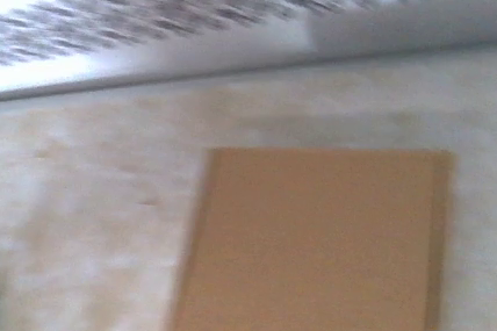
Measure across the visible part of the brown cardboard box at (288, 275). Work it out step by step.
True size ≈ 14.4 cm
Opposite edges: (187, 260), (436, 299)
Size in the image = √((436 - 187)² + (299 - 260)²) = 252 px
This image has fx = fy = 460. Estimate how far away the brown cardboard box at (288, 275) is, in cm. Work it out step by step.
Distance from the camera = focal length · true size / size in the image = 460 · 14.4 / 252 = 26.3 cm
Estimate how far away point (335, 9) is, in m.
0.341
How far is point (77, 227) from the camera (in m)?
0.425
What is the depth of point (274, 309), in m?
0.260
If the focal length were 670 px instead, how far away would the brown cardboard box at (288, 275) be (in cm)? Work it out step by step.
Distance from the camera = focal length · true size / size in the image = 670 · 14.4 / 252 = 38.3 cm
